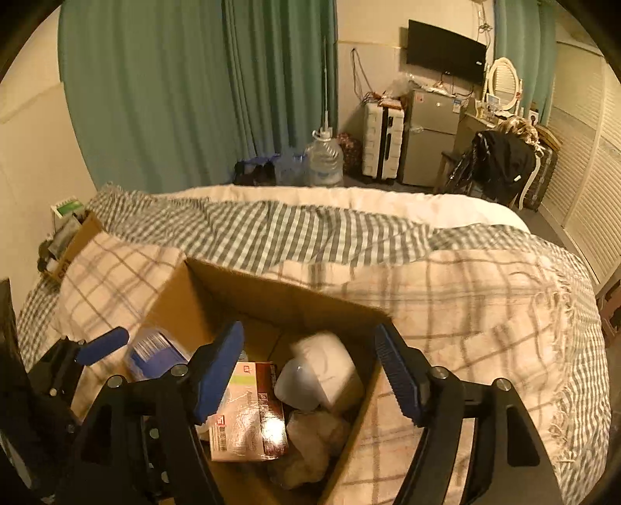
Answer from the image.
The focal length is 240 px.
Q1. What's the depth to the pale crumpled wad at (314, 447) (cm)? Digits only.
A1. 16.8

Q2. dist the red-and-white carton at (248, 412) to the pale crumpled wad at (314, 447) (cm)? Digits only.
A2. 7.0

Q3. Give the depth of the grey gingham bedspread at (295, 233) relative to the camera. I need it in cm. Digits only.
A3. 40.0

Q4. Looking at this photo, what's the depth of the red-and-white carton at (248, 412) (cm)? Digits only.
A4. 18.7

